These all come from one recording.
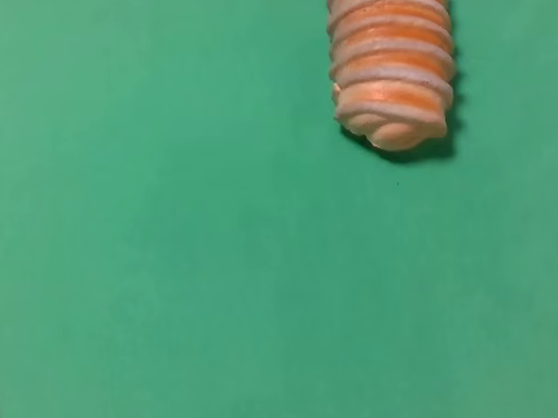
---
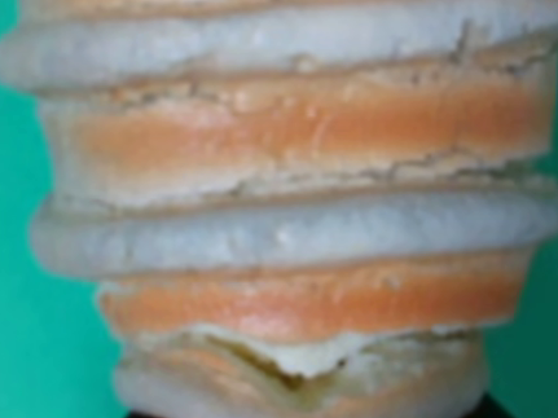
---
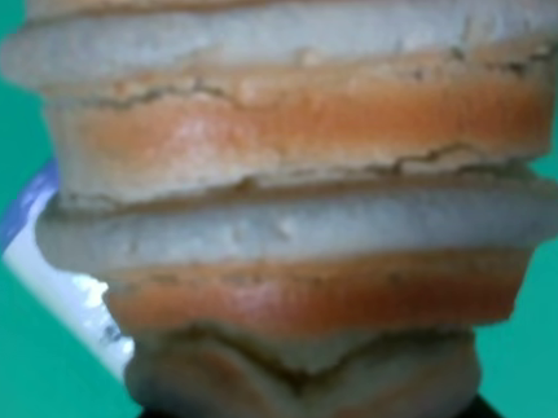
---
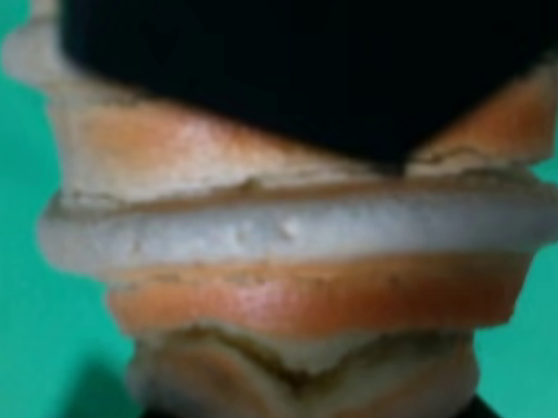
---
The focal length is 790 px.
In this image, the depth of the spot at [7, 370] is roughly 32.4 centimetres.
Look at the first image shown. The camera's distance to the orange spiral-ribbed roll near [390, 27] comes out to 39.1 centimetres.
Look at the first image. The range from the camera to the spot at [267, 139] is 41.1 centimetres.
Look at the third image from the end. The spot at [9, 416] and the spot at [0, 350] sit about 1.6 centimetres from each other.
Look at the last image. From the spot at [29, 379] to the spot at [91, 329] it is 3.4 centimetres.
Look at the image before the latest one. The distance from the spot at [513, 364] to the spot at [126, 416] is 15.0 centimetres.
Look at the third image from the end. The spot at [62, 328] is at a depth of 17.4 centimetres.
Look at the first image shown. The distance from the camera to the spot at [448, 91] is 38.9 centimetres.
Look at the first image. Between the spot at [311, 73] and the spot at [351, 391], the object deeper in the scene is the spot at [311, 73].
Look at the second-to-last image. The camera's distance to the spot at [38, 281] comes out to 25.0 centimetres.
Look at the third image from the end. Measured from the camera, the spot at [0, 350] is 17.5 centimetres away.
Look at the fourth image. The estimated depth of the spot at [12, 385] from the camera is 32.4 centimetres.
